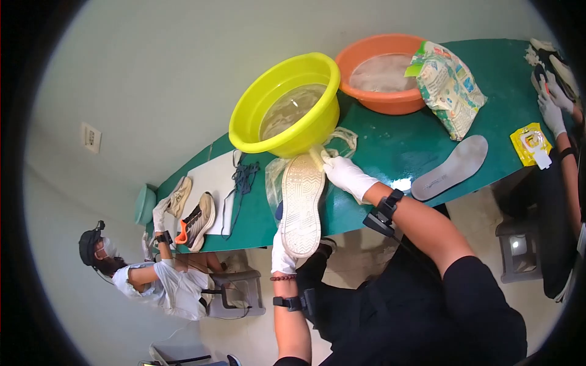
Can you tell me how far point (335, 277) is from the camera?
100.8 cm

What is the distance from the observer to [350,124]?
0.540 metres

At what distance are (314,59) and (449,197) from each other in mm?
572

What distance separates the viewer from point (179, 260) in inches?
37.06

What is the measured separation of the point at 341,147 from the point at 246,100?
0.377 metres

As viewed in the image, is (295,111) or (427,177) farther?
(295,111)

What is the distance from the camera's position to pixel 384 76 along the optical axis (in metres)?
0.483

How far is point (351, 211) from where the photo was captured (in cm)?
45.4

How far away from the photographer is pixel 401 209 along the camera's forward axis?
30.8 cm

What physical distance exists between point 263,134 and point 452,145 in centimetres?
59.9

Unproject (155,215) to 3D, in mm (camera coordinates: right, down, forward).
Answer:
(-763, 174, 691)

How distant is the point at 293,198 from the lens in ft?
1.443

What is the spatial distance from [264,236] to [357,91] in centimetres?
49.4

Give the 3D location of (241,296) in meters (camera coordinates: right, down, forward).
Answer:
(-0.591, 1.022, 1.348)

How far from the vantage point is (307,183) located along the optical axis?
1.517 ft

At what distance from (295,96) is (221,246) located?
0.630 m

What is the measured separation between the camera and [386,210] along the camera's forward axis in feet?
1.088

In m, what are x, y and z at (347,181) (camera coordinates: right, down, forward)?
(0.085, 0.001, 0.395)

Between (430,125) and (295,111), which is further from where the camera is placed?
(295,111)

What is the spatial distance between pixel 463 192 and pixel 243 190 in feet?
2.217
